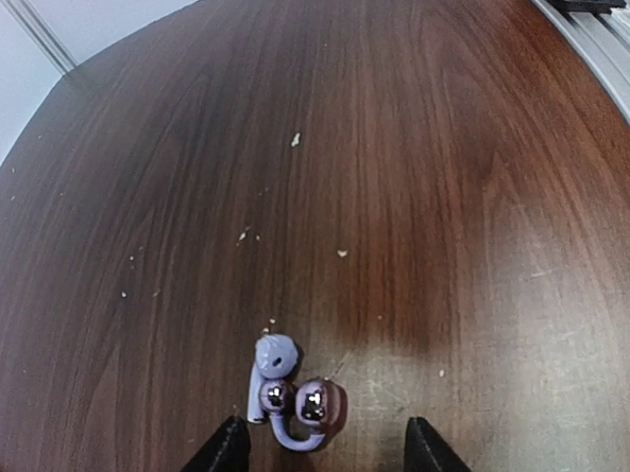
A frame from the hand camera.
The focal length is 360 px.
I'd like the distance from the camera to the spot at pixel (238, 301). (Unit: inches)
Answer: 5.8in
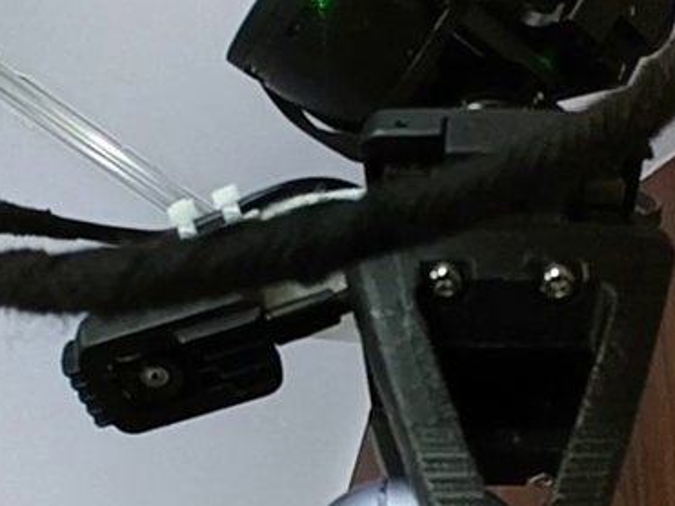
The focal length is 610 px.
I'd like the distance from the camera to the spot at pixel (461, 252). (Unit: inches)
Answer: 4.3in
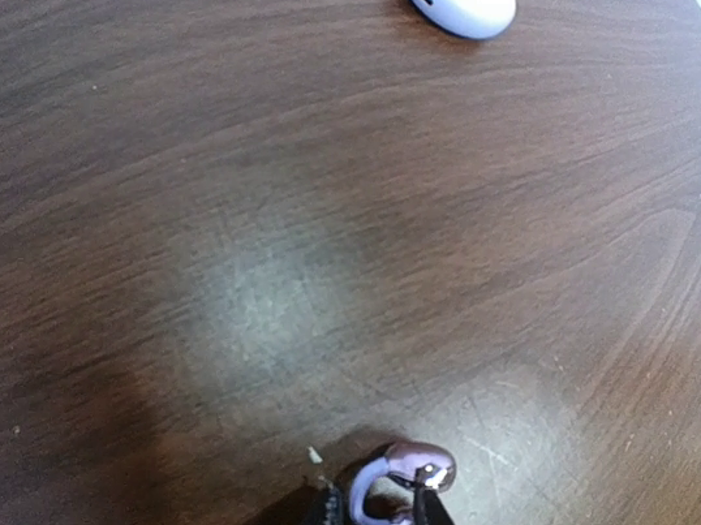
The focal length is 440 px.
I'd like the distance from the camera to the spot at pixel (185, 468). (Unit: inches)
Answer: 3.5in
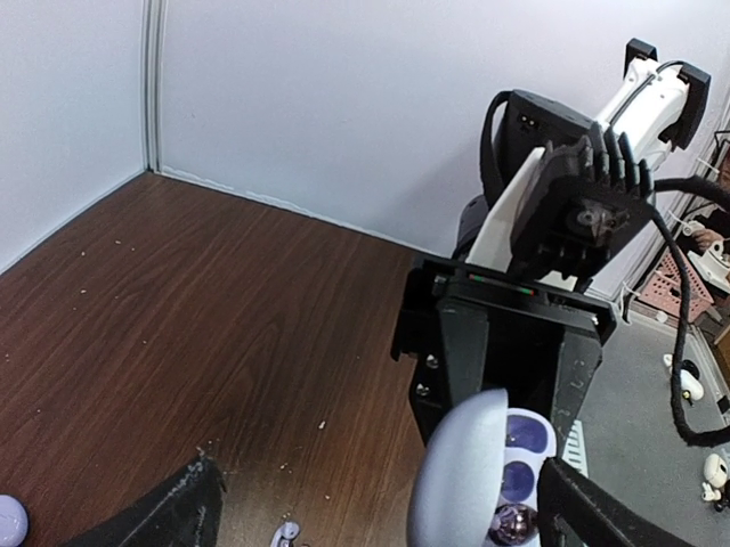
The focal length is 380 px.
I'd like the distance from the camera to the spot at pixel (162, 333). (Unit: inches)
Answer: 15.7in
